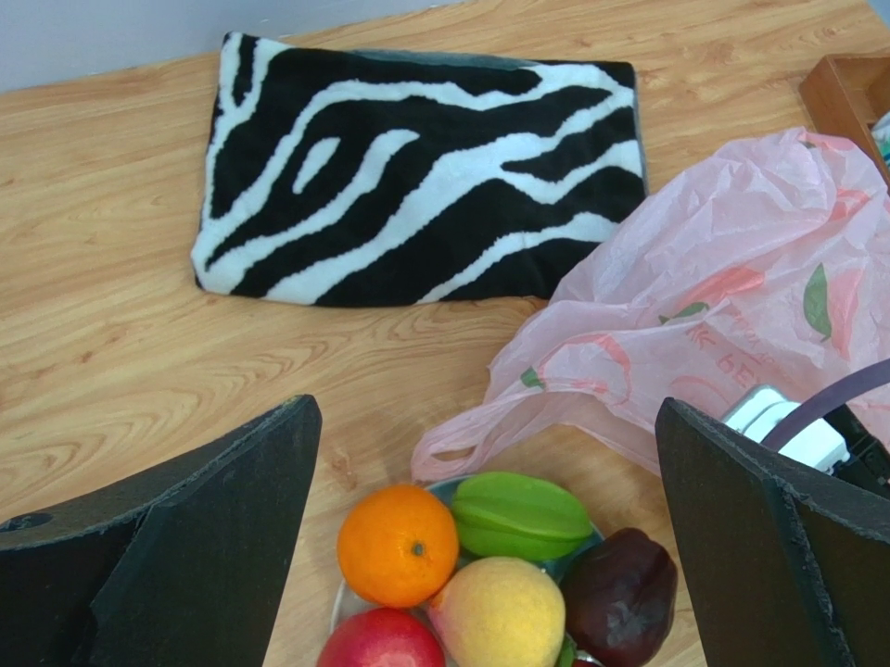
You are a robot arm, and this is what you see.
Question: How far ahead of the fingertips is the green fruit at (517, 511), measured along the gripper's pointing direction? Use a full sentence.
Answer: In the pointing direction, the distance still to close between the jaws and the green fruit at (517, 511) is 87 mm.

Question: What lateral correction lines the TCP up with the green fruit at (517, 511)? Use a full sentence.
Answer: Lining my fingers up with the green fruit at (517, 511) takes a sideways move of 18 mm right.

